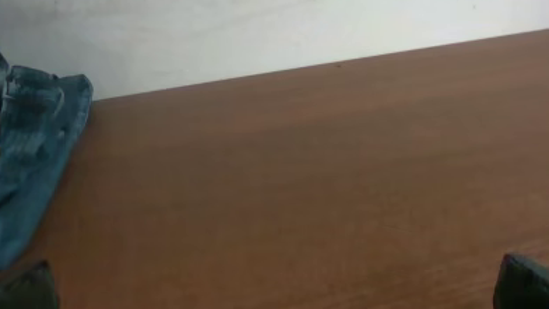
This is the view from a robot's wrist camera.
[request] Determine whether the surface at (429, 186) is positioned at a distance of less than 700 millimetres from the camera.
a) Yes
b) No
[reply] a)
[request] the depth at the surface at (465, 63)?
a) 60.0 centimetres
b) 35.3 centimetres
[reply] a)
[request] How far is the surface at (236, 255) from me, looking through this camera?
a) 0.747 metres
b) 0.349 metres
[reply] b)
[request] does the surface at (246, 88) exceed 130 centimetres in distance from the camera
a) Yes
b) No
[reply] b)
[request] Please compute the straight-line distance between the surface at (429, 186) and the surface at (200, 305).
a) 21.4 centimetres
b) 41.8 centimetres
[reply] a)
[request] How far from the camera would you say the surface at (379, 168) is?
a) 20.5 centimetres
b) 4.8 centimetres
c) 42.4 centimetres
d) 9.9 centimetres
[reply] c)
